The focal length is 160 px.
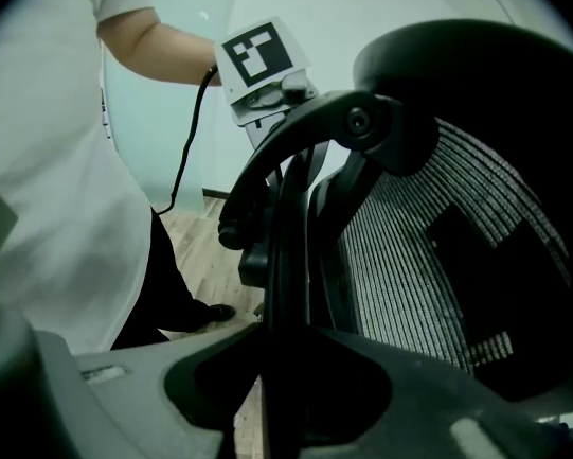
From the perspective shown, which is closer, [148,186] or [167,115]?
[167,115]

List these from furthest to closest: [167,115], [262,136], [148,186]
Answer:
[148,186], [167,115], [262,136]

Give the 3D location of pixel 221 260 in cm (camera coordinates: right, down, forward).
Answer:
(-57.3, 26.8, 133.4)

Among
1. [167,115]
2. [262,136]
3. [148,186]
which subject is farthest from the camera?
[148,186]

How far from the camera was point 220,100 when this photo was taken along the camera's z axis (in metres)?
1.12

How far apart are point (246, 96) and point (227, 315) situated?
1219 millimetres

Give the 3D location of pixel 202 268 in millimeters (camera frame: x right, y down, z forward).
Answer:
(-712, 327, 1232)

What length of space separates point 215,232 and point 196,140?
0.89 metres

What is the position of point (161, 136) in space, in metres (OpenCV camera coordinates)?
(-1.130, -0.883, 1.134)

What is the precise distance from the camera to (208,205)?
173.8cm

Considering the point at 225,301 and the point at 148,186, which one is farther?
the point at 148,186

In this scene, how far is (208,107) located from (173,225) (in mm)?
1180

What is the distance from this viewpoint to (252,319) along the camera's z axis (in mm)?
1066

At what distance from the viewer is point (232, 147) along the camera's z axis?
1421 mm

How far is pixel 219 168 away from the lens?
155.5cm

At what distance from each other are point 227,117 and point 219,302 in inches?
61.80

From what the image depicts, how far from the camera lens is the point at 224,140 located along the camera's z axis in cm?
136.7

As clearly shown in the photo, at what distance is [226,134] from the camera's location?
1328mm

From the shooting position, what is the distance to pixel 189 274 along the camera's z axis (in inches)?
45.89

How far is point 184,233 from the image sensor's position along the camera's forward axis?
4.624ft

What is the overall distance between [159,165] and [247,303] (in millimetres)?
1603

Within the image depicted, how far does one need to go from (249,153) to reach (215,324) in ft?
4.96
